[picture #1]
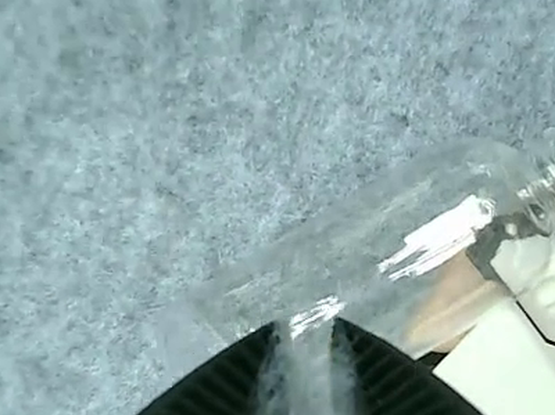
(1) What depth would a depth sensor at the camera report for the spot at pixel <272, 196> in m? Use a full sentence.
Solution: The camera sees the spot at pixel <272, 196> at a depth of 0.158 m.
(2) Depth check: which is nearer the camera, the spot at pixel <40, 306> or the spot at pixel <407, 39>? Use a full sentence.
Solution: In the depth comparison of the spot at pixel <40, 306> and the spot at pixel <407, 39>, the closer one is the spot at pixel <407, 39>.
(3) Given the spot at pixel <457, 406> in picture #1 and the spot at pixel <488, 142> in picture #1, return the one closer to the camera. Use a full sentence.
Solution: Between the spot at pixel <457, 406> in picture #1 and the spot at pixel <488, 142> in picture #1, the one more in the foreground is the spot at pixel <457, 406> in picture #1.
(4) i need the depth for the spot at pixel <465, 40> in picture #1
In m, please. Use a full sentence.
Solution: The spot at pixel <465, 40> in picture #1 appears at a camera distance of 0.143 m.
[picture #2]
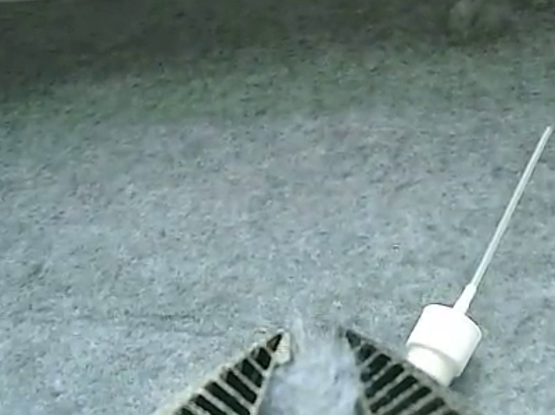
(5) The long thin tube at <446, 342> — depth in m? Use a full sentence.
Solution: The distance from the camera to the long thin tube at <446, 342> is 0.213 m.
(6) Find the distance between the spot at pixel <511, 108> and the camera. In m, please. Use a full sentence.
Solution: The distance from the camera to the spot at pixel <511, 108> is 0.315 m.
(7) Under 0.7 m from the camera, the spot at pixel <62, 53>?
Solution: yes
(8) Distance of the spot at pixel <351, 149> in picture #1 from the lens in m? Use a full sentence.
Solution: The camera is separated from the spot at pixel <351, 149> in picture #1 by 0.154 m.
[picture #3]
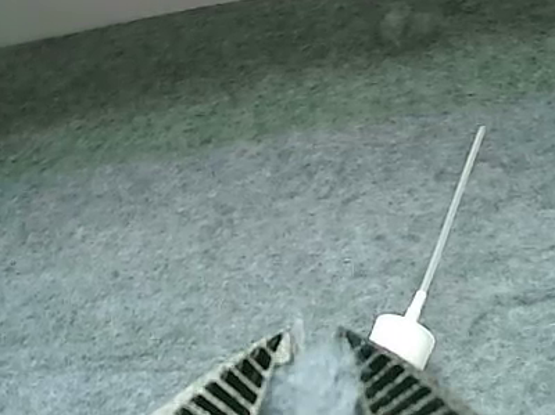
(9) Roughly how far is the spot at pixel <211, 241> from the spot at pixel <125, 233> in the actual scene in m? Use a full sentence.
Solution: The distance from the spot at pixel <211, 241> to the spot at pixel <125, 233> is 0.052 m.
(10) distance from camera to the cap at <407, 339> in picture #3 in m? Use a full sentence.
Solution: The depth of the cap at <407, 339> in picture #3 is 0.216 m.
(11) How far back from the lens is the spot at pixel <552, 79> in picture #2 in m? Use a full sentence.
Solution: Relative to the camera, the spot at pixel <552, 79> in picture #2 sits at a depth of 0.322 m.
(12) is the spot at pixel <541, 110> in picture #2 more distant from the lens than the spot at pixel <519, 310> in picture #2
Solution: yes
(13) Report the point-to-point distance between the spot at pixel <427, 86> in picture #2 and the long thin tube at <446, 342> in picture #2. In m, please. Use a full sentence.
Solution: The Euclidean distance from the spot at pixel <427, 86> in picture #2 to the long thin tube at <446, 342> in picture #2 measures 0.174 m.
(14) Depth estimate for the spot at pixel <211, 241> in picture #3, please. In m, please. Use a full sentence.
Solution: The spot at pixel <211, 241> in picture #3 has a depth from the camera of 0.308 m.
